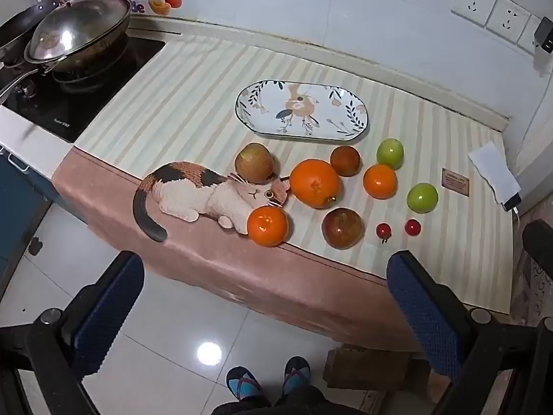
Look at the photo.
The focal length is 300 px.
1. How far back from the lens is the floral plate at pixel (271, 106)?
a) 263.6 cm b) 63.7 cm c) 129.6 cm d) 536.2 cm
b
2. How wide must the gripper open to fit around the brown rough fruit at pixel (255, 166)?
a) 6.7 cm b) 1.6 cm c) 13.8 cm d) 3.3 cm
a
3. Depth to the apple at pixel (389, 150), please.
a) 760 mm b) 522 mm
b
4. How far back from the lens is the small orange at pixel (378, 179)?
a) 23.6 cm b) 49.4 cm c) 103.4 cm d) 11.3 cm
b
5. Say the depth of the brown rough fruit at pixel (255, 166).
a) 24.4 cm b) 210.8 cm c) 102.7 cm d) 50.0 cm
d
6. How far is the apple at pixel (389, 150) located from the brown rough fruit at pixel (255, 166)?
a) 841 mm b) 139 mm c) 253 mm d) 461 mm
c
